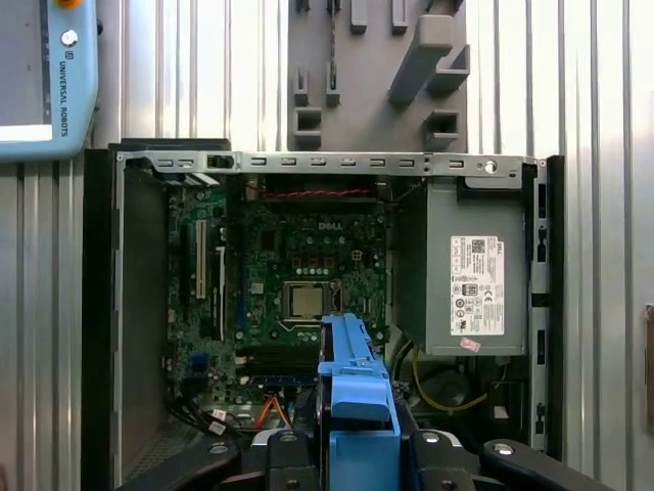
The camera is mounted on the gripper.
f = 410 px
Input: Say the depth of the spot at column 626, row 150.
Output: 47.9 cm.
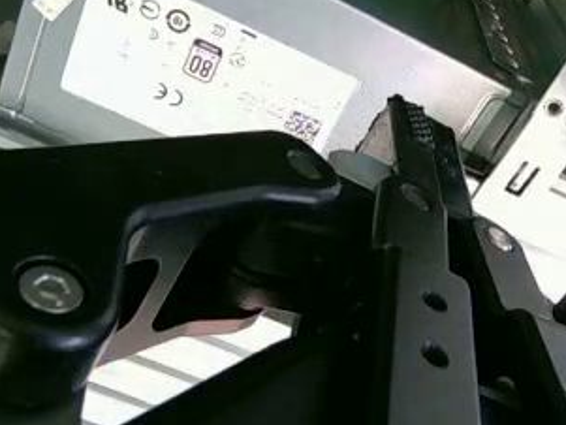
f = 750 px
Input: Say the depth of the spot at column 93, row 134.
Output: 23.2 cm.
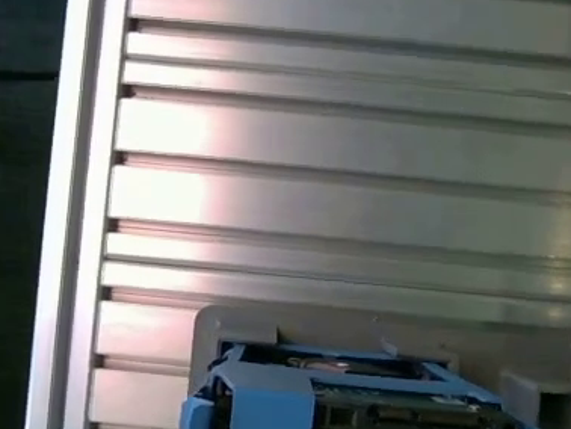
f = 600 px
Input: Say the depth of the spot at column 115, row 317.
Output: 34.3 cm.
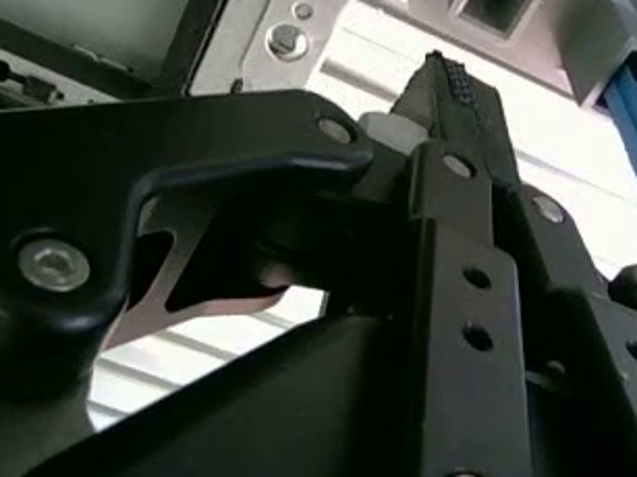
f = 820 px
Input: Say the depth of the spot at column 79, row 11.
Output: 20.4 cm.
